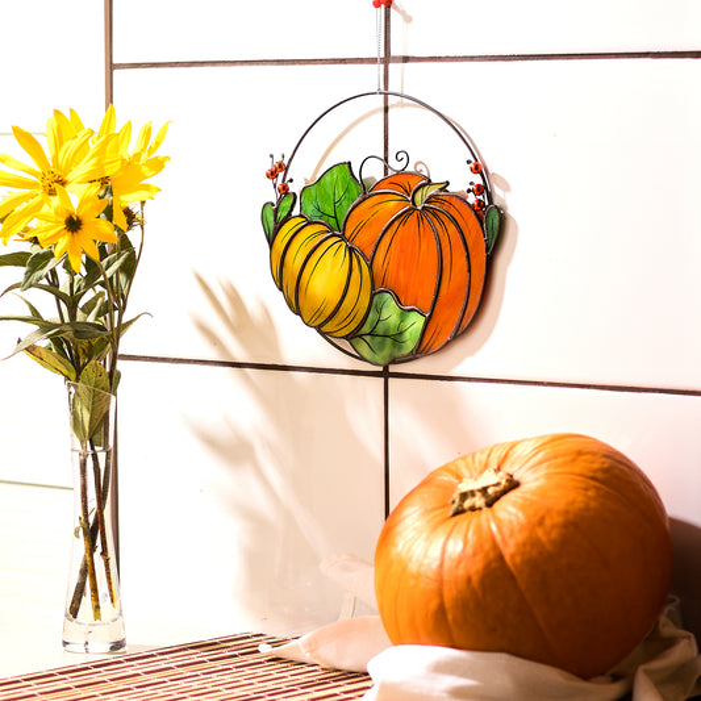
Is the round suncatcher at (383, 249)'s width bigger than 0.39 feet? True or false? true
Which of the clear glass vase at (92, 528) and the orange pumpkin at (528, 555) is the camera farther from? the clear glass vase
